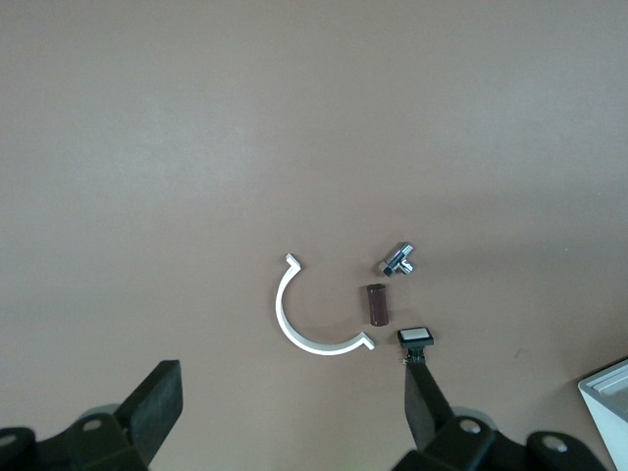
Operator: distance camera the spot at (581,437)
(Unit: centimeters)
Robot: The depth is 64.9 cm.
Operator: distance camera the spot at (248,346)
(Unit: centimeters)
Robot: The depth is 62.6 cm.
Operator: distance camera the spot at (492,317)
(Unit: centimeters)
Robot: The depth is 61.4 cm.
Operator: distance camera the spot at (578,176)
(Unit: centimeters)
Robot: The depth is 57.5 cm.
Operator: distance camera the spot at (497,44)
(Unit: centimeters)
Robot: The depth is 54.4 cm.
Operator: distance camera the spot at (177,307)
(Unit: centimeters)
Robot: The depth is 61.6 cm.
